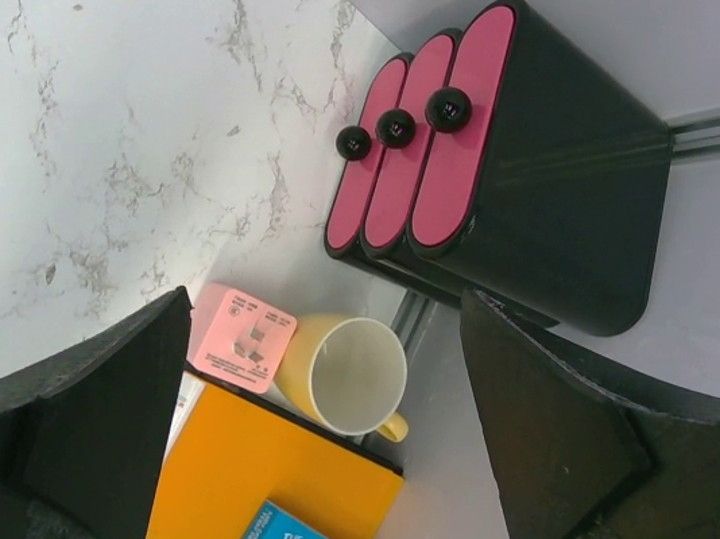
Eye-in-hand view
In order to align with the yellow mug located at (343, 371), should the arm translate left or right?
Hmm, right.
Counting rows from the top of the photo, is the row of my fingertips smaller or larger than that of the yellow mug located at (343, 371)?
The row number is smaller for the fingertips.
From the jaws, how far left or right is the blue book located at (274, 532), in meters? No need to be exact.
Best guess: 0.04 meters left.
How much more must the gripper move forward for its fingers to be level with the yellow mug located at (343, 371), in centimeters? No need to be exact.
Around 10 centimeters forward.
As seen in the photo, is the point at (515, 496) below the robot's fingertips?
Yes.
